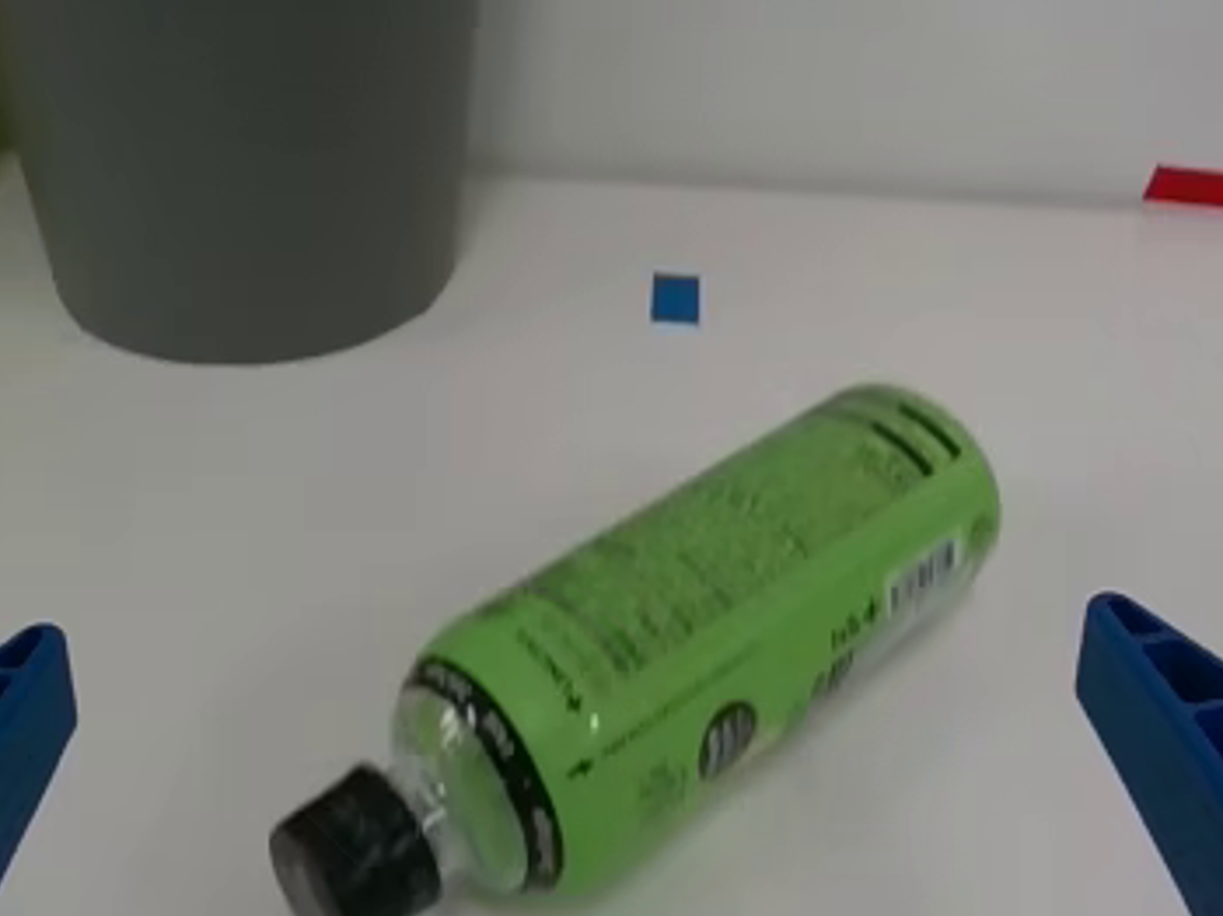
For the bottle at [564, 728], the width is 61 mm.
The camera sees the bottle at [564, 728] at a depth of 280 mm.
